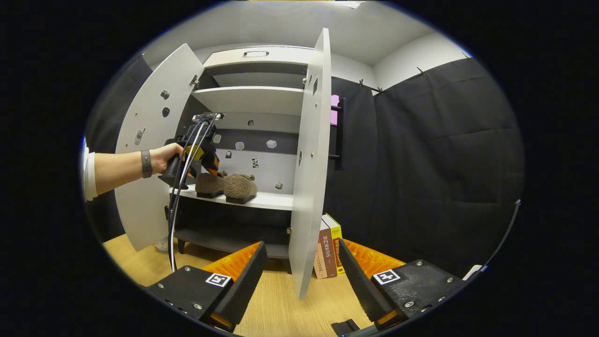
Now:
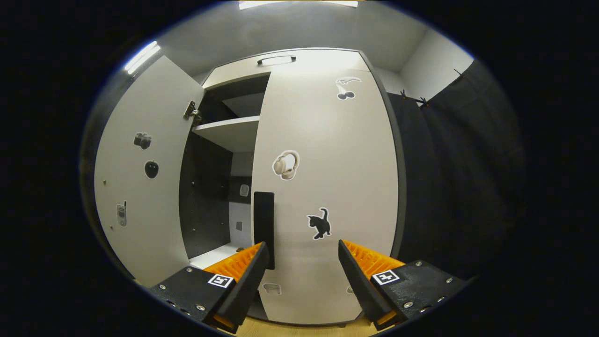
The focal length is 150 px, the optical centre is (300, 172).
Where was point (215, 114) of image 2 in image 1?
[207, 83]
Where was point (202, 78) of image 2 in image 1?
[202, 57]
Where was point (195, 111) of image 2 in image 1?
[196, 81]
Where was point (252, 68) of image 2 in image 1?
[240, 57]
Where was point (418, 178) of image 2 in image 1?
[357, 147]
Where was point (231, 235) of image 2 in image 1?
hidden
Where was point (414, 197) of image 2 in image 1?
[353, 162]
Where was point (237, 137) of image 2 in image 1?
[220, 100]
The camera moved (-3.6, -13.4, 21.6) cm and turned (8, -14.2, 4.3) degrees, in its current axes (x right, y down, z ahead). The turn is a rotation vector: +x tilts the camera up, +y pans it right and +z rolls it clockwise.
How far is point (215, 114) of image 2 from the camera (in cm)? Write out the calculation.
In image 1: (207, 83)
Lens distortion: too large to triangulate
Depth by eye ≈ 42.9 cm
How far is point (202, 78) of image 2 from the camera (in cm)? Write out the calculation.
In image 1: (202, 57)
Lens distortion: too large to triangulate
Depth by eye ≈ 35.9 cm
